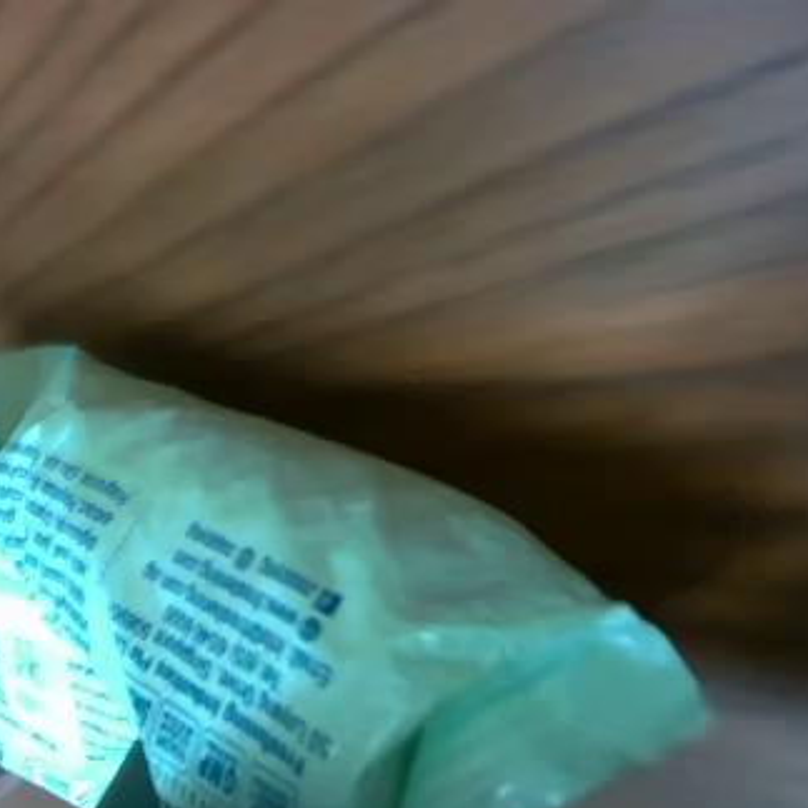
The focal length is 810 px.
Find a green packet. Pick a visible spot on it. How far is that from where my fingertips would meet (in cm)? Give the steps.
Where the fingertips would meet: at (296, 744), depth ≈ 9.5 cm
Green packet: at (213, 589), depth ≈ 7.1 cm
Ahead = object depth − fingertip depth = 7.1 − 9.5 = -2.4 cm
Right of the fingertips ≈ -0.7 cm
Down from the fingertips ≈ -2.2 cm
Straight-line distance = √(ahead² + right² + down²) = √((-2.4)² + (-0.7)² + (-2.2)²) = 3.3 cm
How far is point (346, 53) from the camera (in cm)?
7.9
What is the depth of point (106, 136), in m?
0.106
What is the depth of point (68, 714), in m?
0.101
